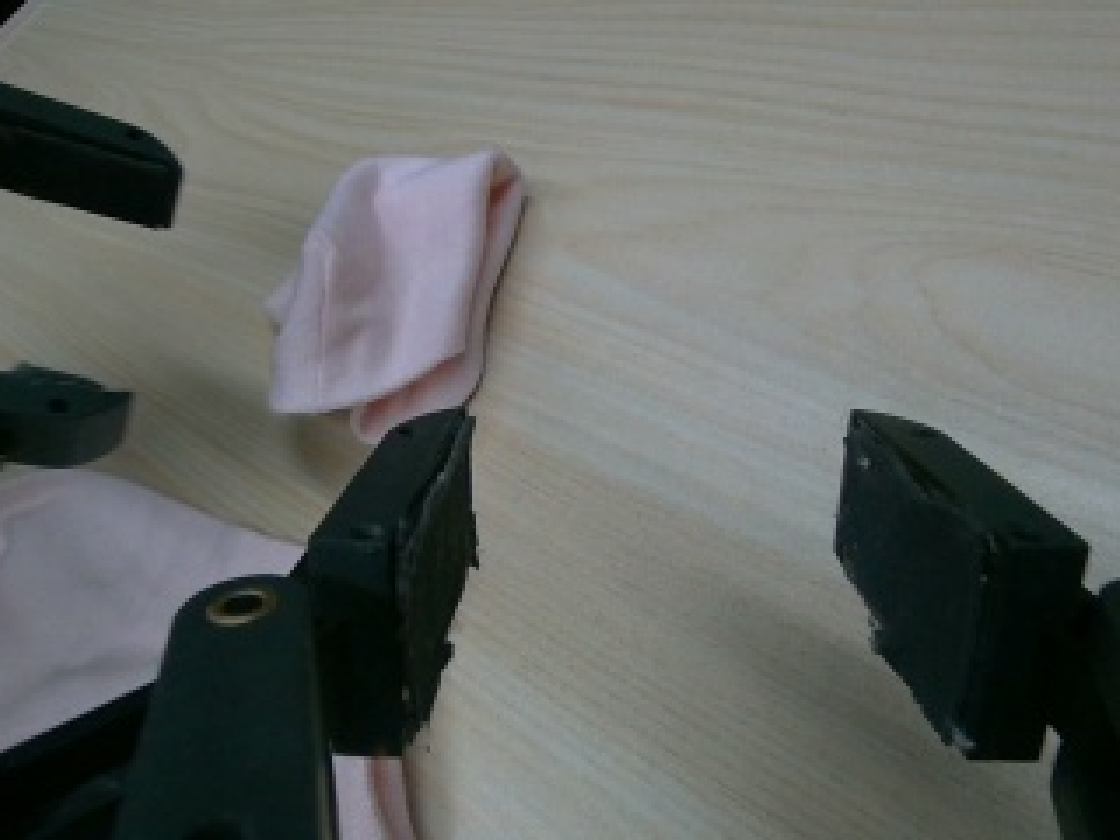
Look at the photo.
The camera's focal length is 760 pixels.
Prompt: Looking at the small sock at pixel x=393, y=292, how wide is it, in centimetres? Digits only.
Response: 5.3

Prompt: The small sock at pixel x=393, y=292 and the larger sock at pixel x=22, y=593: distance, in centimetres? Digits only.
Response: 13.6

Prompt: What's the camera's distance to the small sock at pixel x=393, y=292, in centimetres? Digits only.
Response: 19.8

Prompt: how far away is the larger sock at pixel x=22, y=593 from the camera in this shot
Give it in centimetres. Digits only.
Response: 21.2

